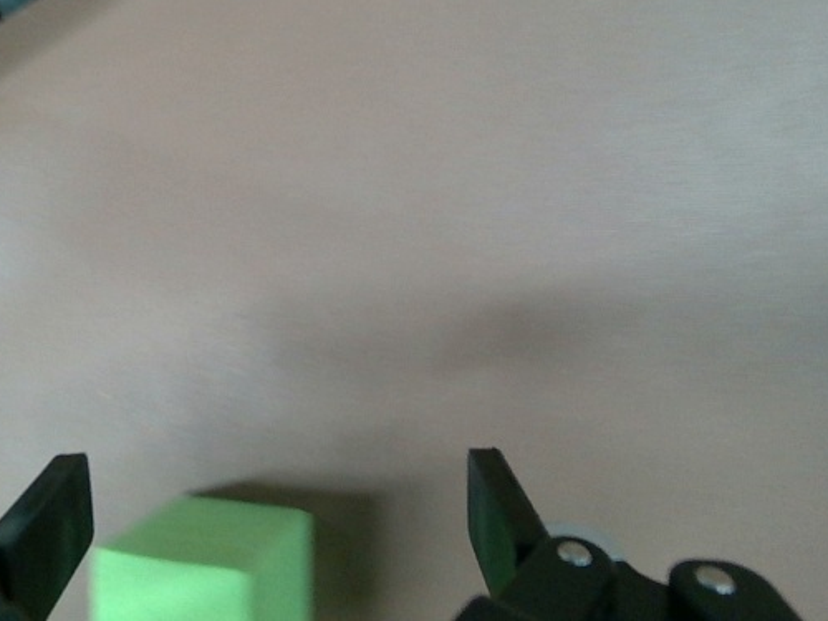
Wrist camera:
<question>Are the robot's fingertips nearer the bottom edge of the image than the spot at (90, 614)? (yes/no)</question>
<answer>No.</answer>
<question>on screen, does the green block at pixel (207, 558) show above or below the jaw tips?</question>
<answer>Below.</answer>
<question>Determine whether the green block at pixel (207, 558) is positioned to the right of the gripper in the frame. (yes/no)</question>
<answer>No.</answer>
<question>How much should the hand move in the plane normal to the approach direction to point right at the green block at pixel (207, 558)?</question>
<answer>Left: 2.9 cm, down: 6.1 cm.</answer>
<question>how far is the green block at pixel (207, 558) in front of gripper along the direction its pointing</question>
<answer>5.0 cm.</answer>
